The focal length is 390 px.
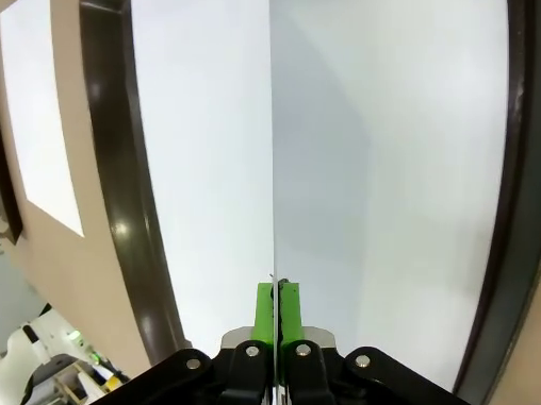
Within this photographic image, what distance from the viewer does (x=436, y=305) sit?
16.7 centimetres

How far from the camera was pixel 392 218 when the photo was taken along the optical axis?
16.9cm

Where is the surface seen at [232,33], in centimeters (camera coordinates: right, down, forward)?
(-2.0, -8.9, 18.8)

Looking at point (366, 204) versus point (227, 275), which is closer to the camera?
point (366, 204)

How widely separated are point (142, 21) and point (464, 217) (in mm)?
223

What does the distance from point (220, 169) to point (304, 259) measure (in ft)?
0.237

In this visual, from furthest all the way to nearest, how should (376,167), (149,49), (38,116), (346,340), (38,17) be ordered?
(38,116)
(38,17)
(149,49)
(346,340)
(376,167)

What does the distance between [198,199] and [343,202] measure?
0.105 metres

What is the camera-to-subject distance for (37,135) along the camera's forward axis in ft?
1.371

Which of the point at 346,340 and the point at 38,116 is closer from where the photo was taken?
the point at 346,340

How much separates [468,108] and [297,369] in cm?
11.3

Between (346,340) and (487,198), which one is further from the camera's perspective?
(346,340)

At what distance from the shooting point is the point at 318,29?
15.9 centimetres

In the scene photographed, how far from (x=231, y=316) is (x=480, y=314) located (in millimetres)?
175

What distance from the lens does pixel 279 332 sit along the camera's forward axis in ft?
0.373

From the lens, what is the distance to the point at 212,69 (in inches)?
8.06

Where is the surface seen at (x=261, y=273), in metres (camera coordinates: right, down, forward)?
(-0.006, 0.044, 0.235)

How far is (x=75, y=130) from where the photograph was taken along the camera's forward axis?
34.3cm

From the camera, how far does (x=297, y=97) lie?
0.179m

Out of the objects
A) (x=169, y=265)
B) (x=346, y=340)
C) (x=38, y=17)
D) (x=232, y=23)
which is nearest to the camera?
(x=232, y=23)

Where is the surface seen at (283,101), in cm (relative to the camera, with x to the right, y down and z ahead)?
(0.6, -4.9, 18.4)

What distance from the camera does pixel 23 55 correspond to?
38.5 centimetres

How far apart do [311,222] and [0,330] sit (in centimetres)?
507.1
